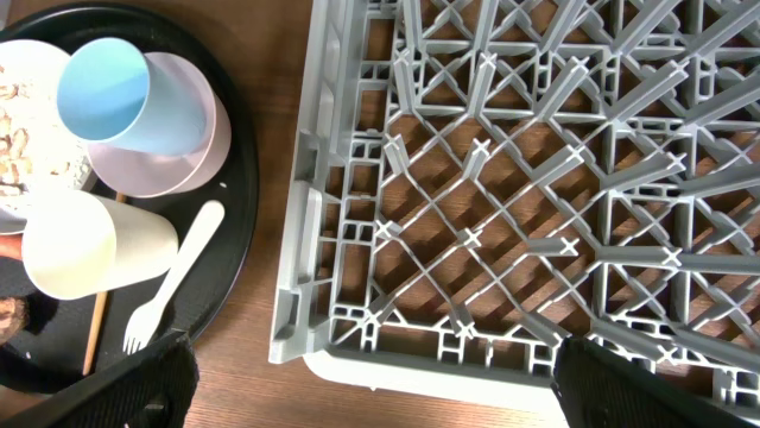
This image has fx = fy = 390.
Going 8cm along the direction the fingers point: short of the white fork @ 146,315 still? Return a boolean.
True

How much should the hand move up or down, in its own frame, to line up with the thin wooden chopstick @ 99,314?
In the tool frame, the vertical correction needed to align with the thin wooden chopstick @ 99,314 is 16cm down.

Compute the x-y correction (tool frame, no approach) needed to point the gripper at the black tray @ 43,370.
To aim the arm at the black tray, jog it 31cm to the left and 21cm down.

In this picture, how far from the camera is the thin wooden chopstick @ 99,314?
The thin wooden chopstick @ 99,314 has a depth from the camera of 35cm.

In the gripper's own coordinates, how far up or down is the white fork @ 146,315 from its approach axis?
The gripper's vertical error to the white fork @ 146,315, expressed in its own frame, is 15cm down.

